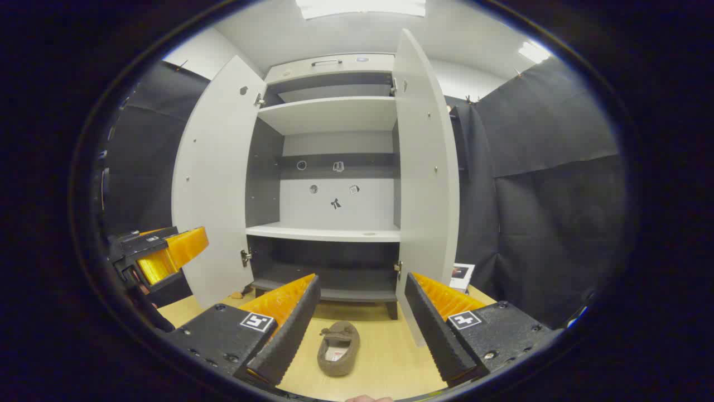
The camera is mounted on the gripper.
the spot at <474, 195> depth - 90.9 cm
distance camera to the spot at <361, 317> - 48.5 cm
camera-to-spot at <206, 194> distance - 30.6 cm
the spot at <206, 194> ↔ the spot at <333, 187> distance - 48.7 cm
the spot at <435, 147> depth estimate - 21.7 cm
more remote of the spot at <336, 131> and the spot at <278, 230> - The spot at <336, 131>
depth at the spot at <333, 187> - 71.5 cm
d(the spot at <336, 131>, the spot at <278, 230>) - 51.6 cm
